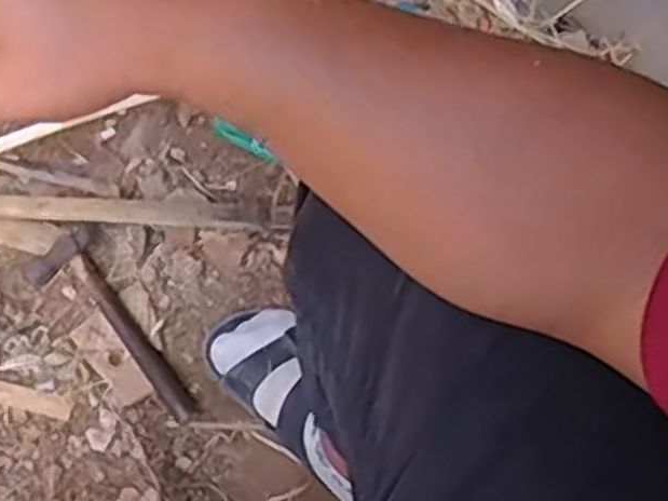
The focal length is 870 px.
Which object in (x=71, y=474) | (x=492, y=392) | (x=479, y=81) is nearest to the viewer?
(x=479, y=81)

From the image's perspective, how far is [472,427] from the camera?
0.408 m

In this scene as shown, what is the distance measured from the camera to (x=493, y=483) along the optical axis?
0.405 m

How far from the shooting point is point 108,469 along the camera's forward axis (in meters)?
0.789

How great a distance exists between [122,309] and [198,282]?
0.259 ft

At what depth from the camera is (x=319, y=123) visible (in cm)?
34.0

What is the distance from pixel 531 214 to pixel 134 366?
1.869 ft

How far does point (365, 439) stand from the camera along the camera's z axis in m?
0.445

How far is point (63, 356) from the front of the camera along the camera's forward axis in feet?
2.716

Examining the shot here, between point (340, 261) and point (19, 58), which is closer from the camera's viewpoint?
point (19, 58)

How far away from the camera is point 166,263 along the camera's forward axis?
0.868m

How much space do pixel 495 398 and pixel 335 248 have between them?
0.106 meters

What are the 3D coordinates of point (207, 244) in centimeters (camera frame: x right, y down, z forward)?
(-12.7, -0.6, 86.6)

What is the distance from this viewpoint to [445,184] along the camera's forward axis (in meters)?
0.336

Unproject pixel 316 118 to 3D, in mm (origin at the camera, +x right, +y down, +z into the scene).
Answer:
(-7, -52, 339)

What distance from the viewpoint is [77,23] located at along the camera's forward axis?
330mm

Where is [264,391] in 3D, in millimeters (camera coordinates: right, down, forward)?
(-62, 127, 783)

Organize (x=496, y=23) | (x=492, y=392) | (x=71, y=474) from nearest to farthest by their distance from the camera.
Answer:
(x=492, y=392)
(x=71, y=474)
(x=496, y=23)

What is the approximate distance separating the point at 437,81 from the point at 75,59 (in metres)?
0.141

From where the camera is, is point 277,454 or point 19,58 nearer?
point 19,58

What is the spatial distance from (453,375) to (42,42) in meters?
0.232

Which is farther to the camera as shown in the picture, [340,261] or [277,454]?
[277,454]

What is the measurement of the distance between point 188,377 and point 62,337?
13.3 centimetres
